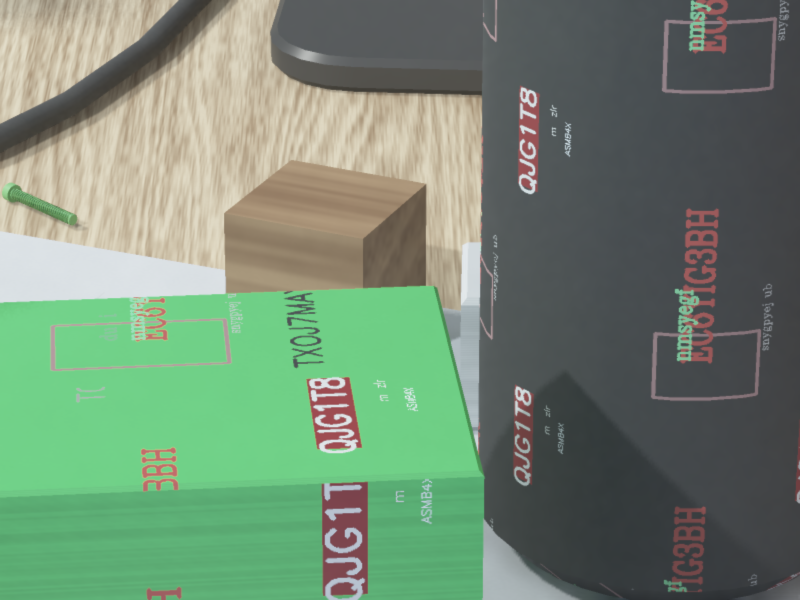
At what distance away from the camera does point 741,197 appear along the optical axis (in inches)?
24.51

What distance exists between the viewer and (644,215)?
0.625 meters

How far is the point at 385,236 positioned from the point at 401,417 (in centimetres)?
19.1

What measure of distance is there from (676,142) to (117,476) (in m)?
0.133

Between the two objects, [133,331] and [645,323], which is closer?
[133,331]

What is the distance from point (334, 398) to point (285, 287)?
0.185 m

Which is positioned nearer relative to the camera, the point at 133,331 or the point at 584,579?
the point at 133,331

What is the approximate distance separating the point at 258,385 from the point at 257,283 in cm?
18.3

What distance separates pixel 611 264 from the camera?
2.070 feet

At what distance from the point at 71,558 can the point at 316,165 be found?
24.7 centimetres

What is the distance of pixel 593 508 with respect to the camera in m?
0.654

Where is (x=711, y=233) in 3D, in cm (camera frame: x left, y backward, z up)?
(-5.8, -62.5, 1.2)

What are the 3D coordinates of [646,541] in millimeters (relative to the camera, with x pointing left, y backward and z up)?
(-48, -653, -47)

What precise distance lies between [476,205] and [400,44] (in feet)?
0.299

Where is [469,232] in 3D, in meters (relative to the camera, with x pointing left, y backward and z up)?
(-0.017, -0.832, 0.017)

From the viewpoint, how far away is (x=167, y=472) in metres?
0.547

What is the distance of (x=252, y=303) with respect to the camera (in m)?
0.606

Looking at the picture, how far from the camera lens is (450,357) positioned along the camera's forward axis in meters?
0.585

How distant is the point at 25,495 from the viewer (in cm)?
54.1

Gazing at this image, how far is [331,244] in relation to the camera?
74.5 cm
